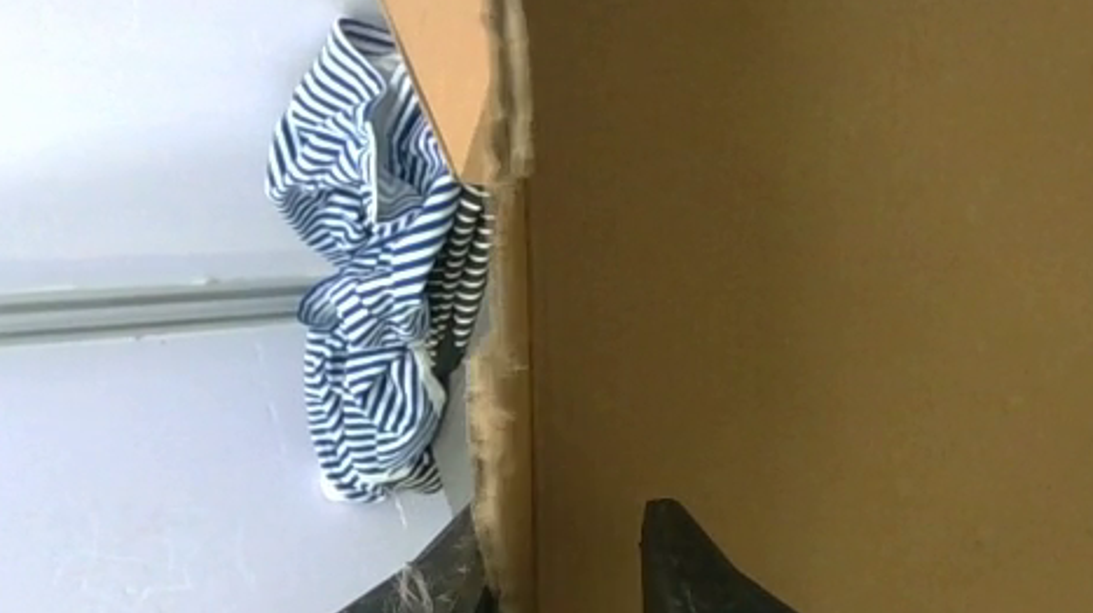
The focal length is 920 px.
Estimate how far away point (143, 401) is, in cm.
72.7
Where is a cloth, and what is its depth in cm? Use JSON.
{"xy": [361, 181], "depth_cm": 58.0}
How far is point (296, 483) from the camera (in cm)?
74.2
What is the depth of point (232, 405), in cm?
75.4
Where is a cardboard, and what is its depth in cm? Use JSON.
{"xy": [918, 235], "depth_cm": 19.1}
